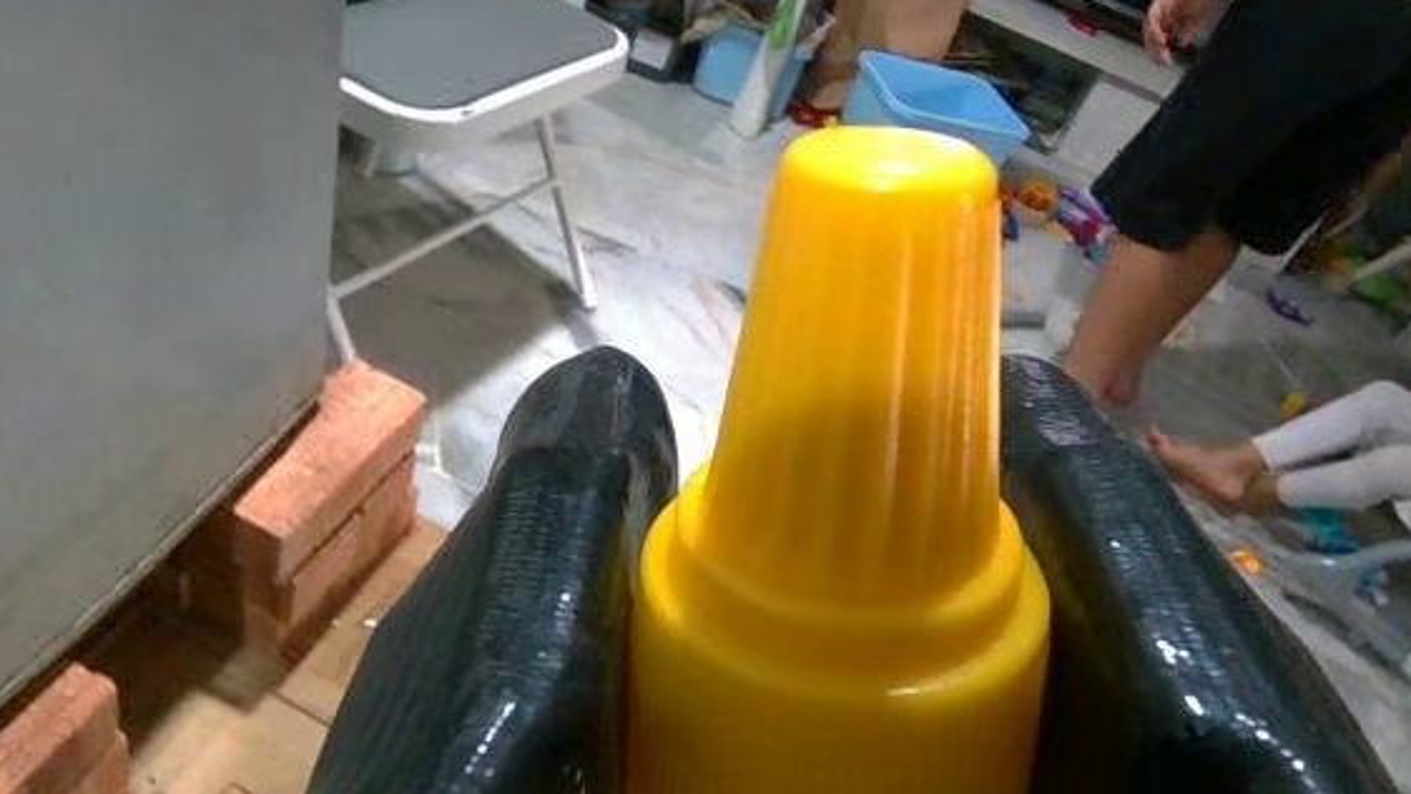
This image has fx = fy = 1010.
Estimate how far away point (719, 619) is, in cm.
6.5
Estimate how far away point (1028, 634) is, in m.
0.067
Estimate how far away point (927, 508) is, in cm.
6.2
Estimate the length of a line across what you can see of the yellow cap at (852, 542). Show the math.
Physical size ≈ 2.6 cm
Opposite edges: (649, 536), (1031, 549)
Size in the image = sqrt((1031 - 649)^2 + (549 - 536)^2) = 382 px
